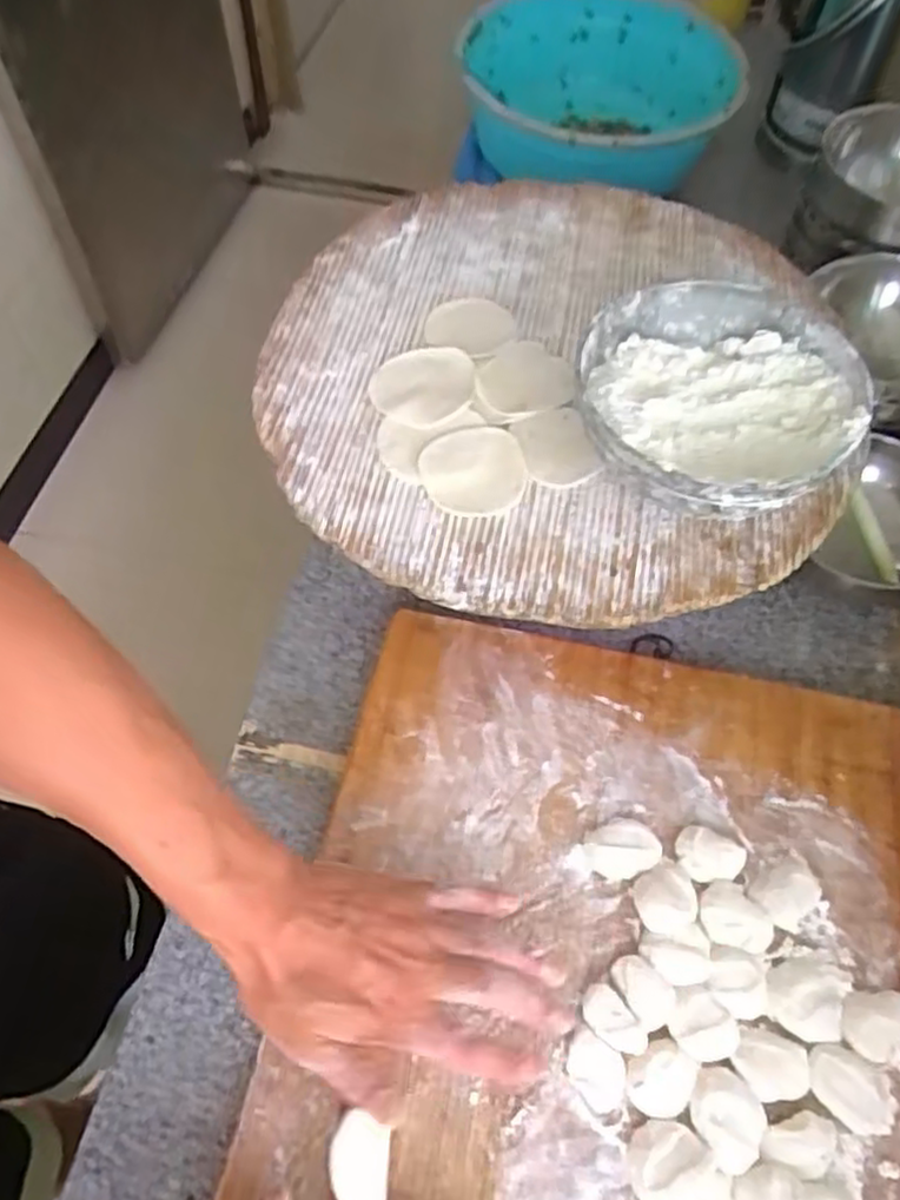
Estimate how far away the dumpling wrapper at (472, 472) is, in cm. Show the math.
Edges: (418, 472), (527, 472)
True span ≈ 7.2 cm
Apparent span = 527 - 418 = 109 px
Focal length ≈ 830 px
Distance = focal length · true span / apparent span = 830 · 7.2 / 109 = 54.8 cm
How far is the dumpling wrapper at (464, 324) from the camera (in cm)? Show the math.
Edges: (428, 315), (515, 338)
True span ≈ 6.8 cm
Apparent span = √((515 - 428)² + (338 - 315)²) = 90 px
Distance = focal length · true span / apparent span = 830 · 6.8 / 90 = 62.7 cm
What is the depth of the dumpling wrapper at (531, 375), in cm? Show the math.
Edges: (475, 380), (574, 380)
True span ≈ 7.0 cm
Apparent span = 574 - 475 = 99 px
Distance = focal length · true span / apparent span = 830 · 7.0 / 99 = 58.7 cm
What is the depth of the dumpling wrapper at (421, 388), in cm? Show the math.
Edges: (367, 388), (474, 388)
True span ≈ 7.5 cm
Apparent span = 474 - 367 = 107 px
Distance = focal length · true span / apparent span = 830 · 7.5 / 107 = 58.2 cm
